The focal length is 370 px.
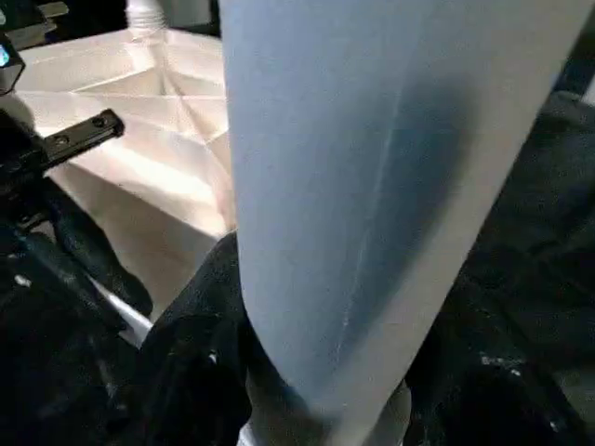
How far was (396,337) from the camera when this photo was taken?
0.212 ft

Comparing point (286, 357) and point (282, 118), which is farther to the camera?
point (286, 357)

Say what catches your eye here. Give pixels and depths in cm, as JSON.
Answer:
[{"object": "leg", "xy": [371, 187], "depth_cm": 4.7}]

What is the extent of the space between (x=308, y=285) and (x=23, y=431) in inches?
5.81

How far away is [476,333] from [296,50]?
0.06m

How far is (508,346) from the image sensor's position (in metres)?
0.06

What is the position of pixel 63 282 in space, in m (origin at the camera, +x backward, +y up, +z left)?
(-0.179, -0.028, 0.116)

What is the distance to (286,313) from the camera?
6.3 centimetres

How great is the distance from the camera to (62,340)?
167 millimetres

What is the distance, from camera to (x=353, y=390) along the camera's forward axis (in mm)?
71

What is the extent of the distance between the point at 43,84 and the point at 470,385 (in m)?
0.53

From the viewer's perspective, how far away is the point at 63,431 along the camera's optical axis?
0.450 feet

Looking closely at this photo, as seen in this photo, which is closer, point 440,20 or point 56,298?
point 440,20

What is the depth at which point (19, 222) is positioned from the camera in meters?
0.18

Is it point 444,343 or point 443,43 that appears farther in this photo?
point 444,343

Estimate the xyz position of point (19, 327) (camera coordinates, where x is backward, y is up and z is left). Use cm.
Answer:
(-16.9, -4.8, 13.0)

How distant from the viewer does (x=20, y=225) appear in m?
0.18

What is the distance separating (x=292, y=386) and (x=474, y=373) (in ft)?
0.11
